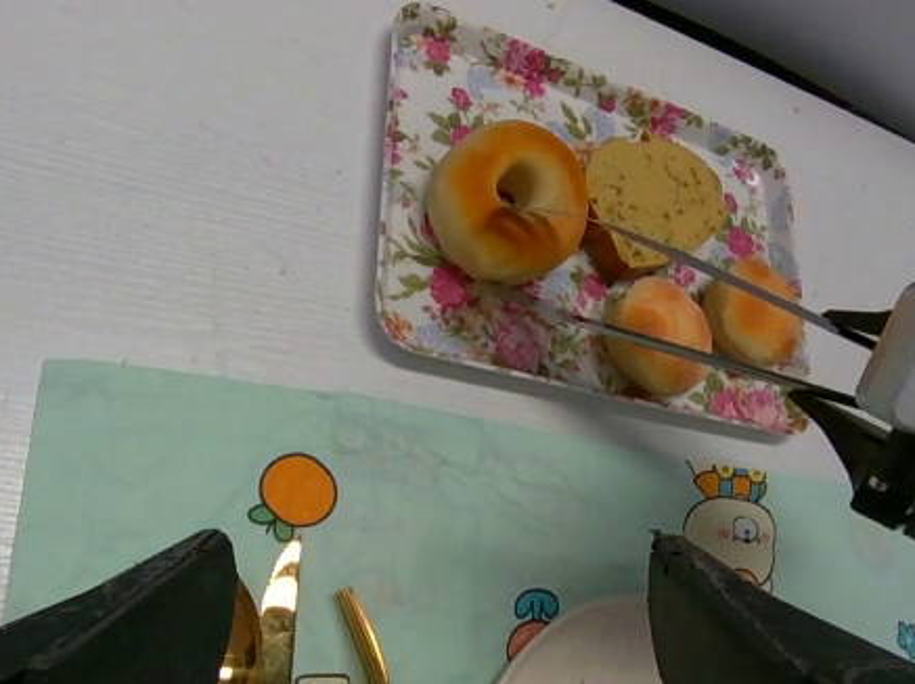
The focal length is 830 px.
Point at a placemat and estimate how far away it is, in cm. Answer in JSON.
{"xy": [472, 530], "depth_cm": 40.5}
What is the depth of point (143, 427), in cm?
34.7
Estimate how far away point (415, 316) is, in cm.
42.0
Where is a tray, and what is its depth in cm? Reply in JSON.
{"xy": [463, 76], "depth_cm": 47.4}
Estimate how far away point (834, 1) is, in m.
0.586
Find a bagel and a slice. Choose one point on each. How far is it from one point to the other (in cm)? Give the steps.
Bagel: pixel (505, 164), depth ≈ 42.5 cm
Slice: pixel (654, 189), depth ≈ 48.5 cm
Difference in the image plane ≈ 9.1 cm
Depth difference = 48.5 − 42.5 = 6.0 cm
Total distance = √(difference in the image plane² + depth difference²) = √(9.1² + 6.0²) = 10.9 cm
